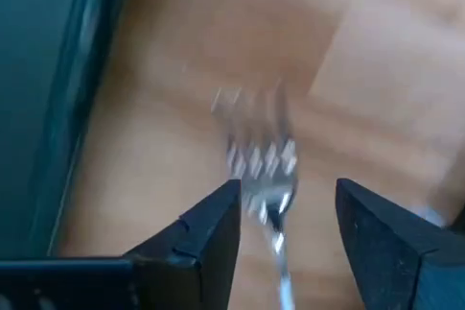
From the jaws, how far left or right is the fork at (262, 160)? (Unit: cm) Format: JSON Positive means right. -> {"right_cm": -1.1}
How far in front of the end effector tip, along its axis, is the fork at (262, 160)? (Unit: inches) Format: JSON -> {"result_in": 0.7}
